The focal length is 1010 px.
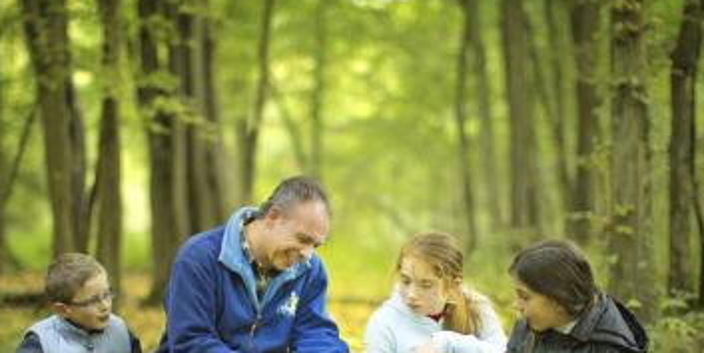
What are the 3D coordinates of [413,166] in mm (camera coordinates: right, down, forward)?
(1642, -258, 27367)

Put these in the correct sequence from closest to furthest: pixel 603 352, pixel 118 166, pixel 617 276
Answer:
pixel 603 352, pixel 617 276, pixel 118 166

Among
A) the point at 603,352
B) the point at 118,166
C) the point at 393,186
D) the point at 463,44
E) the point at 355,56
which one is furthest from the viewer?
the point at 393,186

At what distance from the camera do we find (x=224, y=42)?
1739 centimetres

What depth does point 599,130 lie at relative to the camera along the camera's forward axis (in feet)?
41.6

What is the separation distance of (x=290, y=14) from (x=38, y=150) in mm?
5318

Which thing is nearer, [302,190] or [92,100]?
[302,190]

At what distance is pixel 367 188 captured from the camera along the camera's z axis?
25792mm

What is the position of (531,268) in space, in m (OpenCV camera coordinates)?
(0.64, 0.33, 3.66)

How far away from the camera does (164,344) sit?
181 inches

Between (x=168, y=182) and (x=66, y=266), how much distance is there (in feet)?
21.0

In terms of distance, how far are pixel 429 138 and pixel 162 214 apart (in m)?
12.9

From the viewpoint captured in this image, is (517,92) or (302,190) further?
(517,92)

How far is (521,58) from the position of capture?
12.3m

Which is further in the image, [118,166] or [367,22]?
[367,22]

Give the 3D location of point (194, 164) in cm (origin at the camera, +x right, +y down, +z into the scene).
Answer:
(-170, -13, 1084)

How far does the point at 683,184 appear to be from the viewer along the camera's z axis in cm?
829

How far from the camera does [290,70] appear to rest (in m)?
21.9

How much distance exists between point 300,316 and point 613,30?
3.42m

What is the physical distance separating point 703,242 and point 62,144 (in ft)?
17.2

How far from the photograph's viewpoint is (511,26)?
1235 centimetres

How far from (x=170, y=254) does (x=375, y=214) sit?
52.1 ft

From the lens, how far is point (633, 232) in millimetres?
7096
